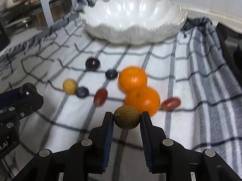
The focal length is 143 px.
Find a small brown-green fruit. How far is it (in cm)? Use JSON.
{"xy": [127, 117], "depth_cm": 11.3}
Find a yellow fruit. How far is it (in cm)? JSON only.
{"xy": [69, 86], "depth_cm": 21.6}
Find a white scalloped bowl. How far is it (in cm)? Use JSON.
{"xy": [134, 20], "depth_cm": 42.0}
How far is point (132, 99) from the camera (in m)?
0.176
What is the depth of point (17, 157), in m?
0.136
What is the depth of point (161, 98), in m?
0.209
